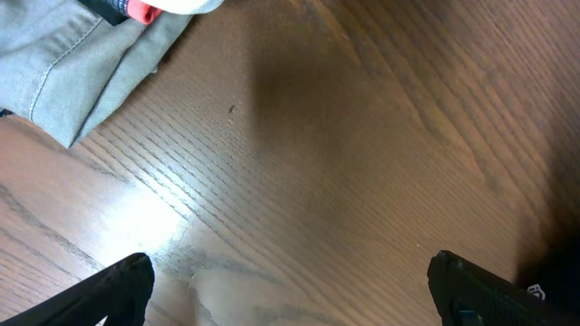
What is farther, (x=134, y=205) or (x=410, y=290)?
(x=410, y=290)

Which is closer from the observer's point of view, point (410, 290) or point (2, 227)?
point (2, 227)

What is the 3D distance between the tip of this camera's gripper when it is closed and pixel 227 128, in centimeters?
15.3

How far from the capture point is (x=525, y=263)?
0.29 m

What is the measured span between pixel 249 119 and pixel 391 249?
0.564 feet

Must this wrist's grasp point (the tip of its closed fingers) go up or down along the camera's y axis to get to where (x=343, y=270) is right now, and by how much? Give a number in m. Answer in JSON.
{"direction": "down", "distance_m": 0.062}

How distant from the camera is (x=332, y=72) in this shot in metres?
0.23

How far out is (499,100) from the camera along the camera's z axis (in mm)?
259

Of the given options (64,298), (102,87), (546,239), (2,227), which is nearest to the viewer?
(64,298)

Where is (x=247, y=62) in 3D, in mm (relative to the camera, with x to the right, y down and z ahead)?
(-34, -77, 221)

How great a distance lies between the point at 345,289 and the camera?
0.877 feet

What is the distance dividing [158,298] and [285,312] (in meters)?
0.11

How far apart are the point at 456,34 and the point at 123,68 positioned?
254mm

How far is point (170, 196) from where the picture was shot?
0.751ft

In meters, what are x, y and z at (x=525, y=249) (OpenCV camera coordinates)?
(0.233, 0.086, 0.292)

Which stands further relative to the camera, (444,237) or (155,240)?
(444,237)

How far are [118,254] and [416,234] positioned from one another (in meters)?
0.25

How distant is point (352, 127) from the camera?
0.24 m

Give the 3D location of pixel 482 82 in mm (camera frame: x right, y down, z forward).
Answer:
(165, -70, 254)

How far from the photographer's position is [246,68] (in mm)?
222

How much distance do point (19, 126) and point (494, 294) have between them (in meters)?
0.28

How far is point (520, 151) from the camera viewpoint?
0.27 m

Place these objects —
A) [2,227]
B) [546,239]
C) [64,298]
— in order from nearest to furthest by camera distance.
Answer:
[64,298] < [2,227] < [546,239]

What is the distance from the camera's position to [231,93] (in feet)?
0.73

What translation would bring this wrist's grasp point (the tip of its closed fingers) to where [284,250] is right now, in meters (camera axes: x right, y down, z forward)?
(-0.006, 0.040, 0.156)

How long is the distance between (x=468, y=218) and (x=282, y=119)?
0.651ft

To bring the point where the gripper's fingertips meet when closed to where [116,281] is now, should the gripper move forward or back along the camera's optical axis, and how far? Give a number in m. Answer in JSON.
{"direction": "back", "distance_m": 0.020}
